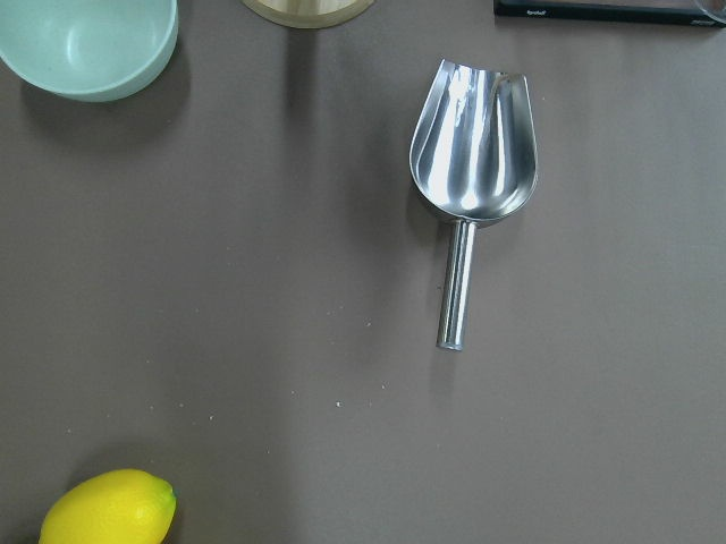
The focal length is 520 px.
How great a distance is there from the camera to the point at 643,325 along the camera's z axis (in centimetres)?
42.6

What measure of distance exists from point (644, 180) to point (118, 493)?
0.466 metres

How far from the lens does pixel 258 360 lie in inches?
16.09

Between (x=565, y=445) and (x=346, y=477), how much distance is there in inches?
6.82

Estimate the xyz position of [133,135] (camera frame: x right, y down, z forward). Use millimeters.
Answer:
(-187, -109, 424)

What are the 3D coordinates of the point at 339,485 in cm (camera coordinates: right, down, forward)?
(-1.9, 16.5, 40.1)

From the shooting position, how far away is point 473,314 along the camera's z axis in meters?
0.421

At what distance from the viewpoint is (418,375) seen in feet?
1.356

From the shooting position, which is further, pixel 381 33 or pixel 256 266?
pixel 381 33

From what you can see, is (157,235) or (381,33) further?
(381,33)

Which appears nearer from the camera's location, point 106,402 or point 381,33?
point 106,402

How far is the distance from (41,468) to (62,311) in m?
0.119

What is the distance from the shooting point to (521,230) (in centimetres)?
43.0

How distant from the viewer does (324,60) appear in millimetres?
439

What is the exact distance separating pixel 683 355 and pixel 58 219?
51.2 cm

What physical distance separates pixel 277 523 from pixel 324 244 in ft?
0.710

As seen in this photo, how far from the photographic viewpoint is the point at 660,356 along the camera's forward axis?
423mm

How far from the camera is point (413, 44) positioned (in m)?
0.444

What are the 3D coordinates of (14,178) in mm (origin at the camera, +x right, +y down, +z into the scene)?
(-278, -73, 415)

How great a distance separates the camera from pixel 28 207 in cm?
41.3

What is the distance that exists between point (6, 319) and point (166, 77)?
0.228 metres
